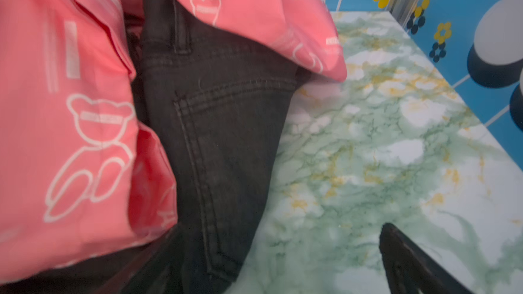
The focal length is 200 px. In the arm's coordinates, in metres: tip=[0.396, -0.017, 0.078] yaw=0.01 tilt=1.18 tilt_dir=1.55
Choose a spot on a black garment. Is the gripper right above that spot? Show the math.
Black garment: at (219, 83)
Going straight down, the gripper lands at: (272, 257)
Gap right in the image: about -0.044 m
Gap up in the image: about 0.097 m
Image right, in the arm's axes = (cos(yaw), sin(yaw)) = (cos(0.01), sin(0.01)) = (1.000, 0.010)
Image up, in the arm's axes = (-sin(yaw), cos(yaw)) = (-0.010, 1.000)
Move = gap right * image right + gap up * image up = -0.044 * (1.000, 0.010) + 0.097 * (-0.010, 1.000) = (-0.045, 0.097) m
Goal = tip + move = (0.396, -0.017) + (-0.045, 0.097) = (0.351, 0.080) m
Length of the move = sqrt((-0.045)^2 + 0.097^2) = 0.107 m
Lined up (within 0.02 m)? 0.107 >= 0.02, so no
